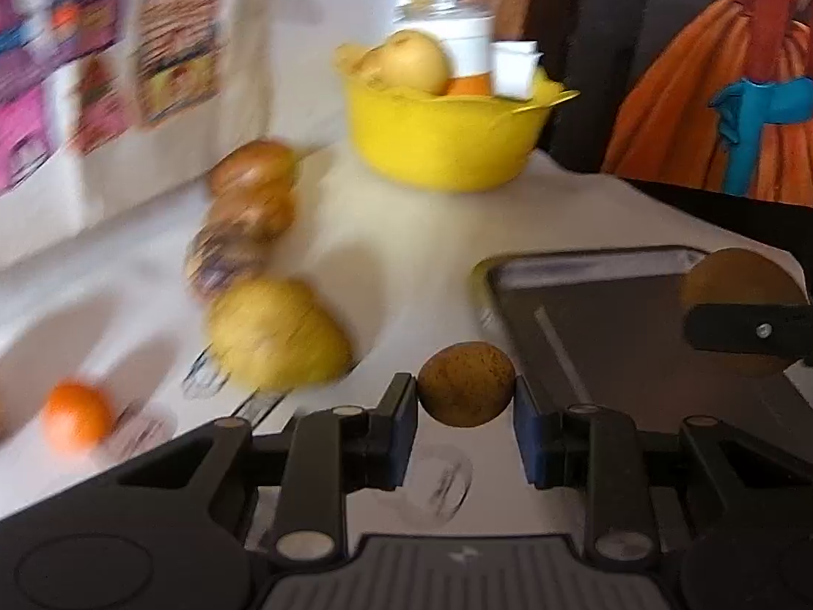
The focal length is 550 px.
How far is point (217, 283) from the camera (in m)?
0.264
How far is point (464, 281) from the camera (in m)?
0.357
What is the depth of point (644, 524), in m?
0.064
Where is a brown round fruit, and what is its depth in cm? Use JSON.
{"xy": [465, 384], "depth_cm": 15.2}
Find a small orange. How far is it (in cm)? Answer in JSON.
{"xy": [78, 414], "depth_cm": 18.0}
